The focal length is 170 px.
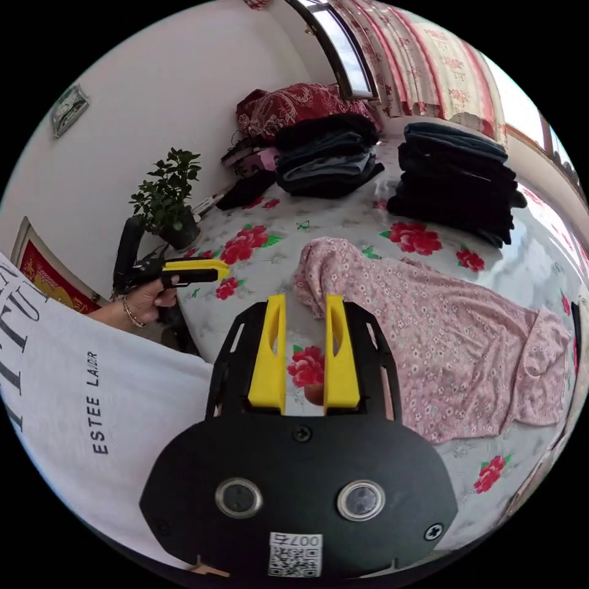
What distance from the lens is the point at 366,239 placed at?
0.395m

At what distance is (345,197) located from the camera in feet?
1.785

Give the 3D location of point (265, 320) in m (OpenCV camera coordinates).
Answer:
(-0.015, 0.011, 0.095)

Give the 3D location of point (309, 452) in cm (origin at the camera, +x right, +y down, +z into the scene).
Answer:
(0.5, 4.5, 3.9)

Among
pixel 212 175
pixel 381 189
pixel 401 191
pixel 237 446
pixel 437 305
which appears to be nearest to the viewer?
pixel 237 446

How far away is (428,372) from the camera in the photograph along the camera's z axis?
0.650 feet

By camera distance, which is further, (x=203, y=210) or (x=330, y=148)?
(x=203, y=210)

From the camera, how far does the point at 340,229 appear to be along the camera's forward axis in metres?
0.449

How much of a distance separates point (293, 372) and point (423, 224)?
0.483 meters

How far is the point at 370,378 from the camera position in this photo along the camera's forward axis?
6.4 cm

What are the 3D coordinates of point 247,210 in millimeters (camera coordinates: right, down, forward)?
(-217, -436, 750)

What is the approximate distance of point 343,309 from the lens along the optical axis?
0.328ft

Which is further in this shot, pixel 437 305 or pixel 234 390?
pixel 437 305

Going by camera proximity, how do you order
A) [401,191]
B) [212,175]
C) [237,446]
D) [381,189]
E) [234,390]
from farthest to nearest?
[212,175] → [381,189] → [401,191] → [234,390] → [237,446]

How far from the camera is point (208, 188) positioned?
37.53 inches

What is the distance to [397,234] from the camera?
369 mm

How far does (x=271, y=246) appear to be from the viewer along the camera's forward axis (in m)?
0.510

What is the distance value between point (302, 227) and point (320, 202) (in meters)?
0.162

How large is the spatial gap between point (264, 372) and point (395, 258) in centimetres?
37.7

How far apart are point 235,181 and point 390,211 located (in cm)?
110.3

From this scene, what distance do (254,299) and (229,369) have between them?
340mm

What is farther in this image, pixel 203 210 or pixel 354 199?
pixel 203 210

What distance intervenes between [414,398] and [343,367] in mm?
226
